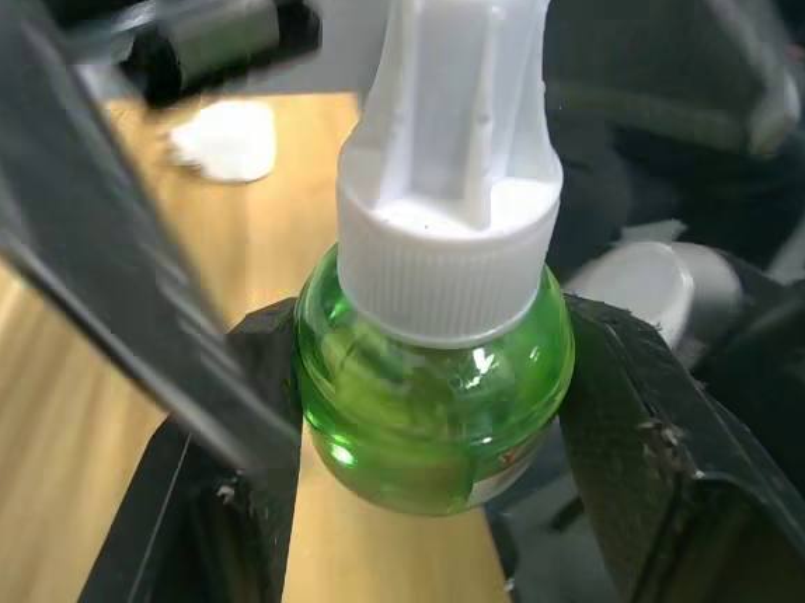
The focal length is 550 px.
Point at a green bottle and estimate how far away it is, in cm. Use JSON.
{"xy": [434, 337], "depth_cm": 6.2}
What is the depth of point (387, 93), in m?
0.05
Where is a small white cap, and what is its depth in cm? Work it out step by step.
Position in the image: (450, 178)
Edge pixels: (348, 141), (549, 141)
Size in the image = 549 - 348 = 201 px
True size ≈ 2.1 cm
Distance from the camera = focal length * true size / size in the image = 550 * 2.1 / 201 = 5.7 cm
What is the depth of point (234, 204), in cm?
41.7
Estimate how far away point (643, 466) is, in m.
0.06
